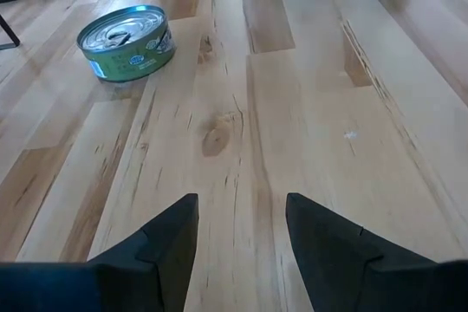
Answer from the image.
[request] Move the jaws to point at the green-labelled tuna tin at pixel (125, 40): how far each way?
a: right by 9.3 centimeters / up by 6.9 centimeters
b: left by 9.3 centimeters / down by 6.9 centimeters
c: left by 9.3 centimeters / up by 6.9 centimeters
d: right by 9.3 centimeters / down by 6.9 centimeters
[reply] c
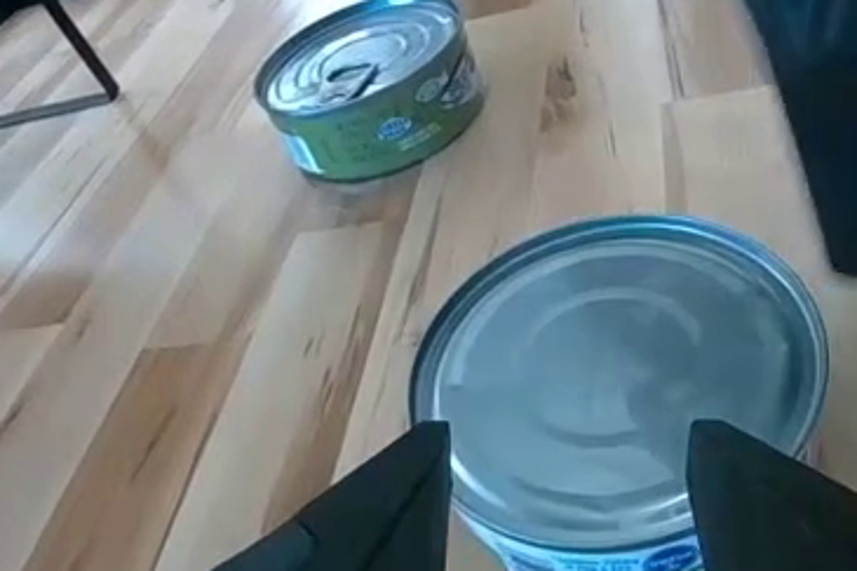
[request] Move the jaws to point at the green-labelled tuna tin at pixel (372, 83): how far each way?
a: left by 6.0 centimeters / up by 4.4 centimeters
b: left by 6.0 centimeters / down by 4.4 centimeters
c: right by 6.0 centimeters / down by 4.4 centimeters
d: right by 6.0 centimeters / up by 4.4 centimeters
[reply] a
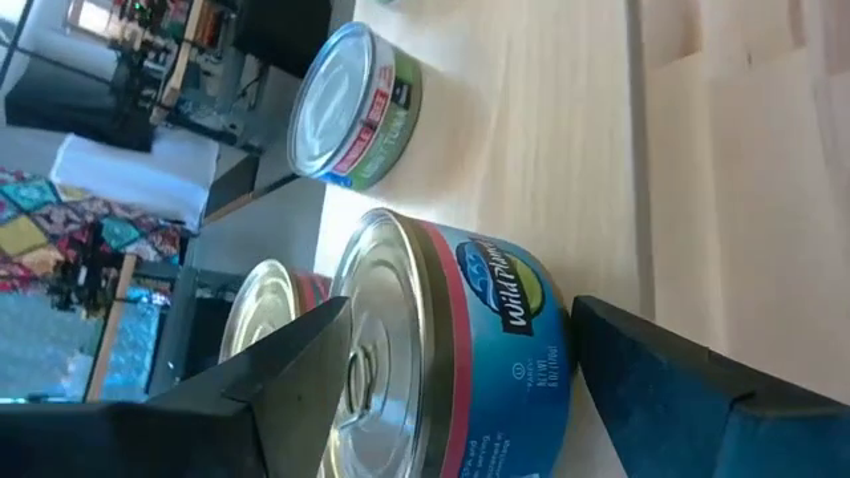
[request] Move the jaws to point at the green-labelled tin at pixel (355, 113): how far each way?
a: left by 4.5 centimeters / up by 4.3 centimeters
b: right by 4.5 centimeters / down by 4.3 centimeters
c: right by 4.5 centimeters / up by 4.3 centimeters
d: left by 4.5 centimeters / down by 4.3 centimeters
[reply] a
